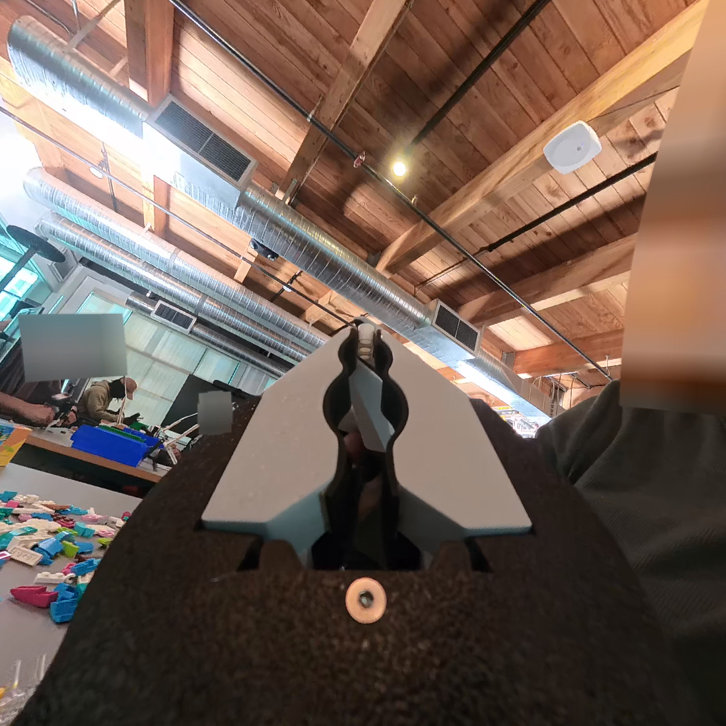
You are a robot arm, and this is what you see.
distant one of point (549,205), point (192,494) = point (549,205)
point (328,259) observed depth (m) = 3.0
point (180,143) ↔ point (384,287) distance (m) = 1.9
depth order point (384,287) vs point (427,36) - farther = point (384,287)
